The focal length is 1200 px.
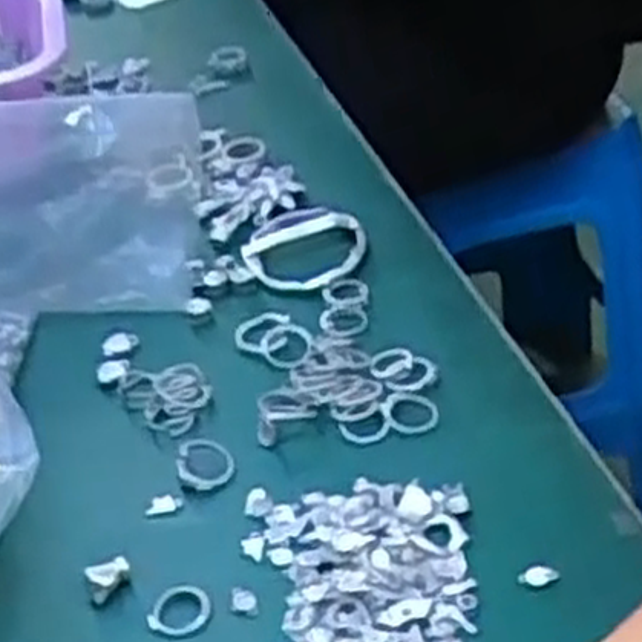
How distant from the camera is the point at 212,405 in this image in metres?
0.512

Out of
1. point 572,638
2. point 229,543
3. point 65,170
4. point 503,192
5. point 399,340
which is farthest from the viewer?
point 503,192

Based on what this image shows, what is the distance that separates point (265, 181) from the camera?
0.627 metres

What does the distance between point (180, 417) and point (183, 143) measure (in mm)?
210

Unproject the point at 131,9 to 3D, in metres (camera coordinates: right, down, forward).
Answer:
(-0.129, -0.210, 0.836)

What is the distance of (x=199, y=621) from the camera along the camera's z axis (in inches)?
16.55

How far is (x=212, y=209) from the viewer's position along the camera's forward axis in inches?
24.61

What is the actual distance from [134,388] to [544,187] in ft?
2.078

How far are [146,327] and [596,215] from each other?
655 millimetres

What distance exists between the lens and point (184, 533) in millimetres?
457

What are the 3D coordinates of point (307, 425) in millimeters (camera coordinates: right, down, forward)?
(-6, 43, 491)

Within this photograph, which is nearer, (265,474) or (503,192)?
(265,474)

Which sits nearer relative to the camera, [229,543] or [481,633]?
[481,633]

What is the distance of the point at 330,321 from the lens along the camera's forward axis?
538 millimetres

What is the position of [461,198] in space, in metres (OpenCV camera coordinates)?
(0.125, -0.108, 1.077)

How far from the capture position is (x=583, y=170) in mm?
1089

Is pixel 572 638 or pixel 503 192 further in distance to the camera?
pixel 503 192

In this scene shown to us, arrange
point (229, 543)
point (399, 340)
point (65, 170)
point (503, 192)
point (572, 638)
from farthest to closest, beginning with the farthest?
1. point (503, 192)
2. point (65, 170)
3. point (399, 340)
4. point (229, 543)
5. point (572, 638)

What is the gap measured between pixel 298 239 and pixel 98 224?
10.5 cm

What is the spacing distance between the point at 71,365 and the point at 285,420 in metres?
0.115

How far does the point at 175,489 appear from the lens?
18.66 inches

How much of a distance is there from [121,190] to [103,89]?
16.5 cm

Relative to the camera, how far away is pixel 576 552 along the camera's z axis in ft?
1.409
